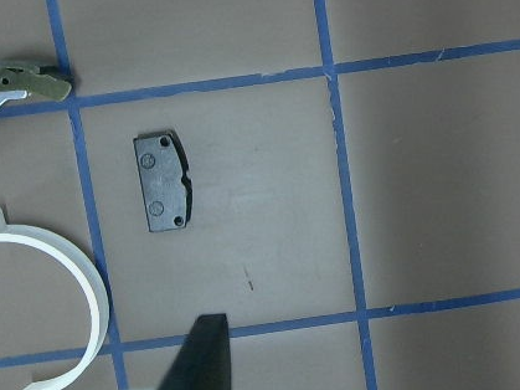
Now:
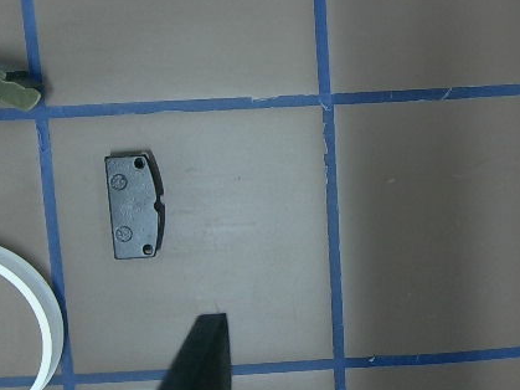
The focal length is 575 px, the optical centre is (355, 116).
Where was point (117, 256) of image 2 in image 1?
[151, 229]
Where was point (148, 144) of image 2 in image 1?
[171, 124]
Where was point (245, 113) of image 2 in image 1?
[256, 89]
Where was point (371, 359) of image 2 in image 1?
[391, 309]
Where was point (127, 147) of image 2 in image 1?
[152, 128]
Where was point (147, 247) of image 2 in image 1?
[178, 219]
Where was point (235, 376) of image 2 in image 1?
[267, 334]
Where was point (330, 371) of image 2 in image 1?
[354, 323]
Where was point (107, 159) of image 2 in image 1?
[135, 141]
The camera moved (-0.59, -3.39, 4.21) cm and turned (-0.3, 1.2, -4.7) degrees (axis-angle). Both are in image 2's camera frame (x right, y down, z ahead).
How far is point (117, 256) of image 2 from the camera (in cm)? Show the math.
Same point in image 1: (151, 229)
Lens distortion: small
With the camera's turn undone = (151, 229) rotated by (0.3, -1.2, 4.7) degrees = (129, 209)
Shift in y = 209 - 256 = -47 px
Pixels from centre = 209 - 116 = 93 px
Depth = (focal length * move down - pixels from centre * move ahead) / shift = (575 * (-3.39) - 93 * 4.21) / (-47) = (-1949.25 - 391.53) / (-47) = -2340.78 / (-47) = 49.8 cm
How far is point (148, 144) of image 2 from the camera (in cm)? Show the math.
Same point in image 1: (171, 124)
Lens distortion: small
With the camera's turn undone = (171, 124) rotated by (0.3, -1.2, 4.7) degrees = (158, 105)
Shift in y = 105 - 144 = -39 px
Pixels from centre = 105 - 116 = -11 px
Depth = (focal length * move down - pixels from centre * move ahead) / shift = (575 * (-3.39) - (-11) * 4.21) / (-39) = (-1949.25 - (-46.31)) / (-39) = -1902.94 / (-39) = 48.8 cm
